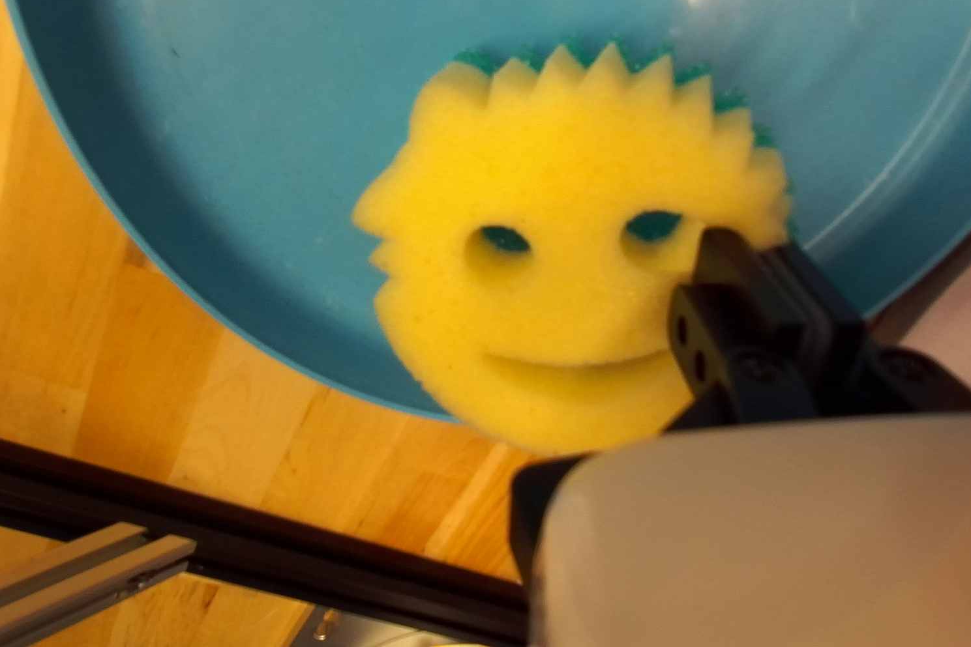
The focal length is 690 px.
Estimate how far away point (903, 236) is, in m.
0.200
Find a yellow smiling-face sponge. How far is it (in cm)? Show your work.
Position in the image: (574, 296)
Endpoints: (454, 414), (669, 56)
Span in pixels = √((669 − 454)² + (414 − 56)²) = 418 px
Real span ≈ 9.8 cm
Distance = focal length × real span / span in pixels = 690 × 9.8 / 418 = 16.2 cm
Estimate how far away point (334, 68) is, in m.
0.182
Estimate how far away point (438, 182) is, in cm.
15.0
